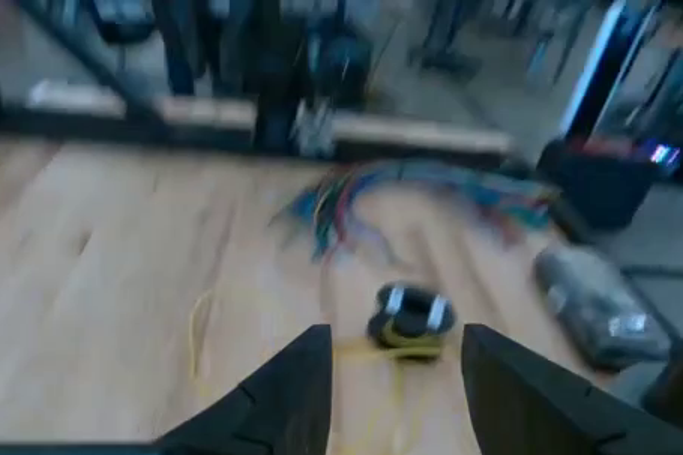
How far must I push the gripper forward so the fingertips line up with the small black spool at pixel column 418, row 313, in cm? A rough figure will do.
26 centimetres

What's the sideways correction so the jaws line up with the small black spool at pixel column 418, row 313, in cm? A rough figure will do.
right by 4 centimetres

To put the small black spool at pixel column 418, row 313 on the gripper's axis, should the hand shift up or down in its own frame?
down

